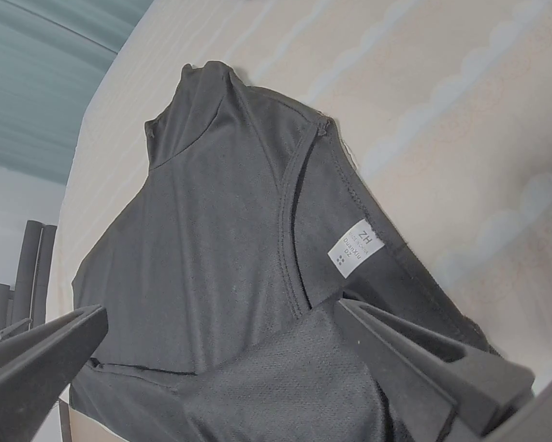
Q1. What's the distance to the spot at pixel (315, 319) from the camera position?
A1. about 14.5 cm

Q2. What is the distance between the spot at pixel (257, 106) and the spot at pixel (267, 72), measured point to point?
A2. about 5.4 cm

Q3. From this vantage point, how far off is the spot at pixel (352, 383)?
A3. about 12.7 cm

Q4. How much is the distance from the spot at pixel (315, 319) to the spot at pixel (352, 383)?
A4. about 4.1 cm

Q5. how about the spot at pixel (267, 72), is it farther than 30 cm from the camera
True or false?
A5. false

